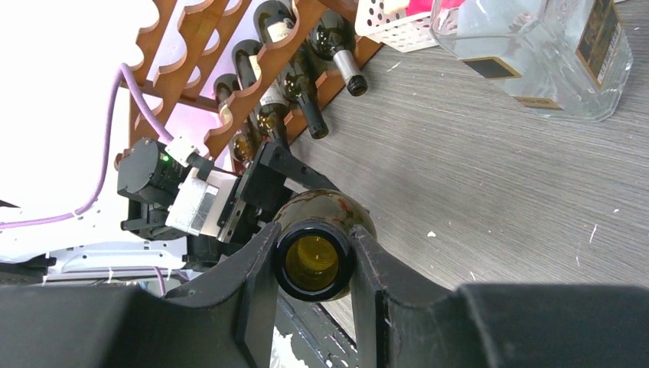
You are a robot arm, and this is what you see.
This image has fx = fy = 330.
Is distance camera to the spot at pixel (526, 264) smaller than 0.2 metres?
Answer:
nope
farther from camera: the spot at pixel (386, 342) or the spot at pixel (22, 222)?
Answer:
the spot at pixel (22, 222)
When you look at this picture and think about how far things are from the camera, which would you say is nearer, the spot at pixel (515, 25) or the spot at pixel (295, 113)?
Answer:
the spot at pixel (515, 25)
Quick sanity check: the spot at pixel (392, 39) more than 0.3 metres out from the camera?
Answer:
yep
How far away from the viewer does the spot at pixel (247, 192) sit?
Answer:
0.304 metres
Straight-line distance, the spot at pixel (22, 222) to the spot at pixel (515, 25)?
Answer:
0.525 metres
